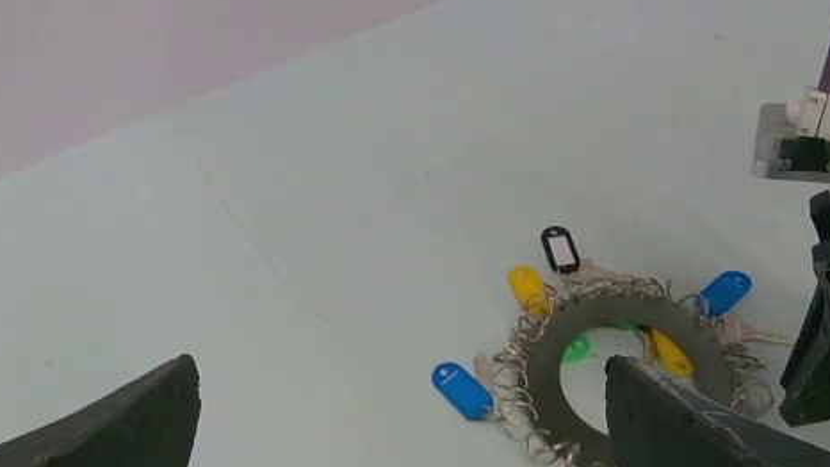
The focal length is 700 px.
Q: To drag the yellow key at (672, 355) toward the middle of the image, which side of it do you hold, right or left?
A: Left
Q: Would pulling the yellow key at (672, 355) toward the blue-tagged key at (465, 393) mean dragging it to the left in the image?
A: Yes
